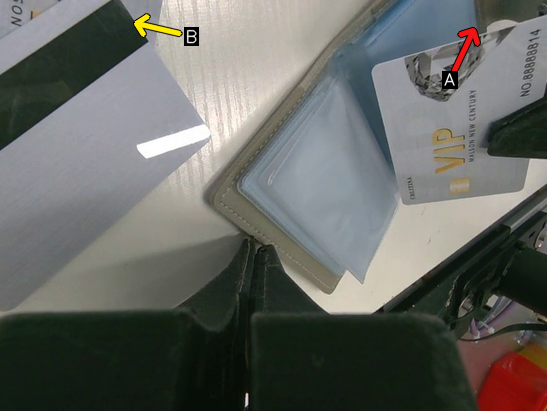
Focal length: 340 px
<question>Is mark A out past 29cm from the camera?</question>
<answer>No</answer>
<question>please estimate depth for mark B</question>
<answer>9.5cm</answer>
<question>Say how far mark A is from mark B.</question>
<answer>16.1cm</answer>
